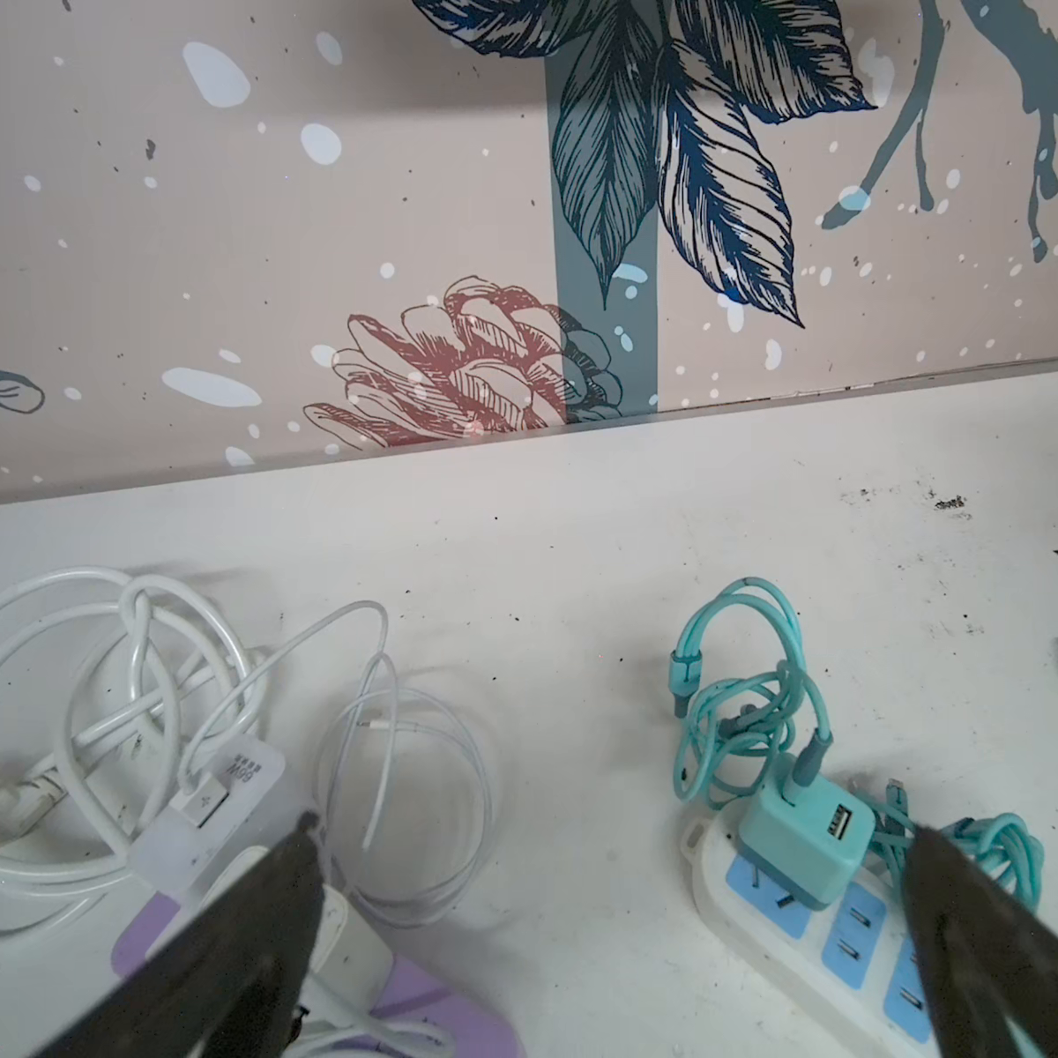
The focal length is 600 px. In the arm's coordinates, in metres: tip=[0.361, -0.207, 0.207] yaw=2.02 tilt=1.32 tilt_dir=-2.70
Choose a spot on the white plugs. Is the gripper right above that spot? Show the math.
White plugs: pixel (223, 808)
Spot straight below the gripper: below the picture
Gap right in the picture ≈ -0.135 m
Gap up in the picture ≈ 0.057 m
Picture right, in the arm's axes = (cos(yaw), sin(yaw)) = (cos(2.02), sin(2.02)) = (-0.434, 0.901)
Picture up, in the arm's axes = (-sin(yaw), cos(yaw)) = (-0.901, -0.434)
Move = gap right × picture right + gap up × picture up = -0.135 × (-0.434, 0.901) + 0.057 × (-0.901, -0.434) = (0.007, -0.146) m
Goal = tip + move = (0.361, -0.207) + (0.007, -0.146) = (0.368, -0.353) m
Length of the move = √(0.007² + (-0.146)²) = 0.146 m
Lined up (within 0.02 m)? 0.146 ≥ 0.02, so no
